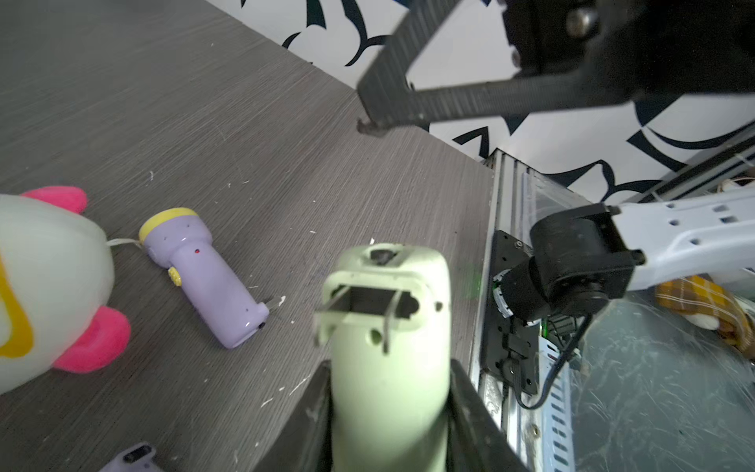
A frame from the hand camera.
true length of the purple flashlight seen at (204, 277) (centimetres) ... 12.7
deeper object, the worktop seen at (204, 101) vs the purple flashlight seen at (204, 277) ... worktop
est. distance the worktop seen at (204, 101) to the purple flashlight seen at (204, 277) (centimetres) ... 26.3
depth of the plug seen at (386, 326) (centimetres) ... 6.1
